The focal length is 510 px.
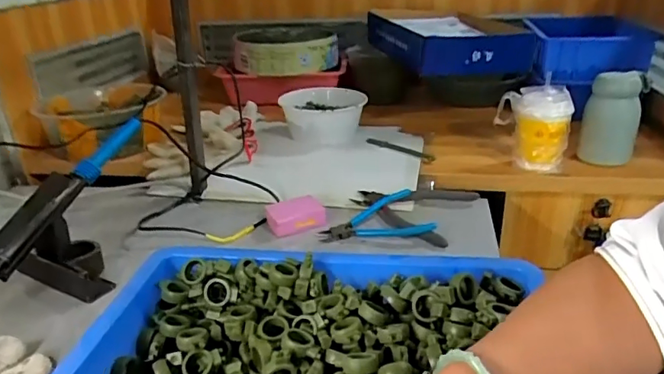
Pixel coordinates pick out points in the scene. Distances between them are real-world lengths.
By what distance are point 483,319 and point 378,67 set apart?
907 mm

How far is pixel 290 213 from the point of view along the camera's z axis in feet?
2.260

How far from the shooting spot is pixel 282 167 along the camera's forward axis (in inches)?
33.35

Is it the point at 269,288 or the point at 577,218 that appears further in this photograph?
the point at 577,218

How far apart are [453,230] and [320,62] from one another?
27.28 inches

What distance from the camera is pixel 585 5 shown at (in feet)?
3.867

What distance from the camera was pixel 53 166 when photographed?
958 millimetres

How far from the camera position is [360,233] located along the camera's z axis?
0.667 metres

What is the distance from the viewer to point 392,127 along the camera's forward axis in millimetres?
1039

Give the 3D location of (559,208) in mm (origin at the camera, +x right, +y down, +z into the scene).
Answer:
(371, 36, 826)

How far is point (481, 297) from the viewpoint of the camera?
1.365ft

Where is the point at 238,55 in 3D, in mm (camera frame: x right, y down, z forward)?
(-234, -330, 1267)

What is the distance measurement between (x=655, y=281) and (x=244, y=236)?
0.497 m

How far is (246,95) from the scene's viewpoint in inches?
46.44

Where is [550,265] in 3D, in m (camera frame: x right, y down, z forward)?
(0.378, 0.136, 0.872)

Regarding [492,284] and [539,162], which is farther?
[539,162]

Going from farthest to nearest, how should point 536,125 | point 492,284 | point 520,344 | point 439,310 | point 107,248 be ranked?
1. point 536,125
2. point 107,248
3. point 492,284
4. point 439,310
5. point 520,344

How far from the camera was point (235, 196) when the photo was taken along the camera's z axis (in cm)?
78.6

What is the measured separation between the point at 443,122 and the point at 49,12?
82.0 centimetres

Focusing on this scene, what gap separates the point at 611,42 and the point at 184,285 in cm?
92.9

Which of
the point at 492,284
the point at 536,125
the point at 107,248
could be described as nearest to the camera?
the point at 492,284

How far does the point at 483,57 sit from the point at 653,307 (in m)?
0.744

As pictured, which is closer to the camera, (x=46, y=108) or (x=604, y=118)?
(x=604, y=118)
